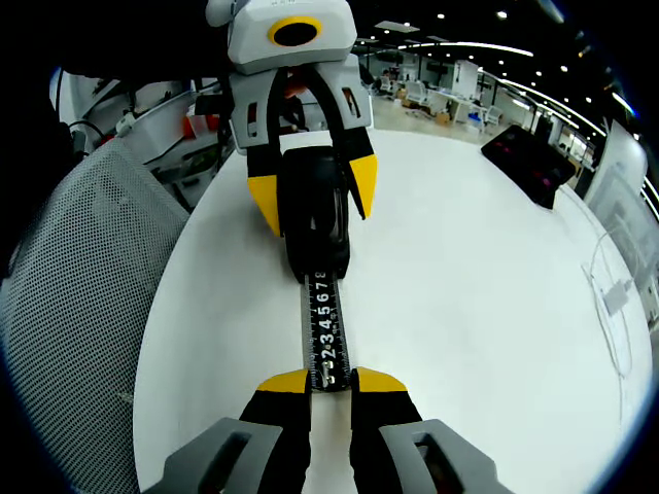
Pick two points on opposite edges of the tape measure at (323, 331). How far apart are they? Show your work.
Physical span ≈ 2.3 cm
Edges: (306, 334), (343, 329)
Span in pixels = √((343 − 306)² + (334 − 329)²) = 37 px
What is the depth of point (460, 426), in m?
0.09
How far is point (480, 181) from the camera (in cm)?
29.5
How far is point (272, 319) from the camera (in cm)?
15.2
